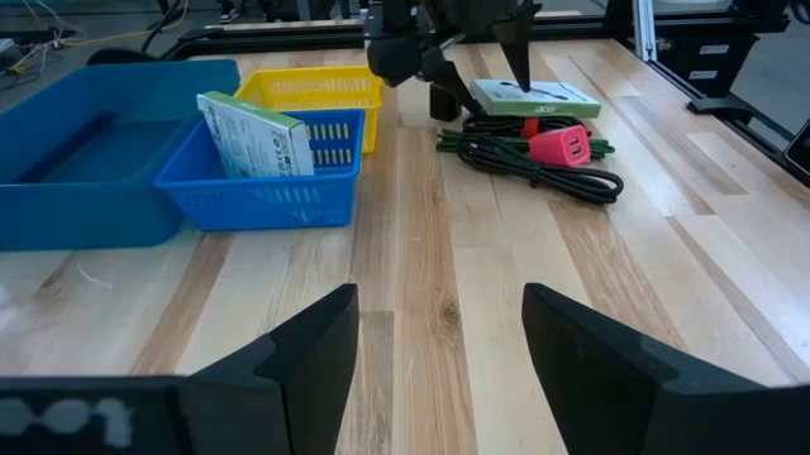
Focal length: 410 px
Query: Is the small blue tray @ (265, 183) at a distance of less than 5 inches from the tips of the gripper fingers?
(A) Yes (B) No
Result: B
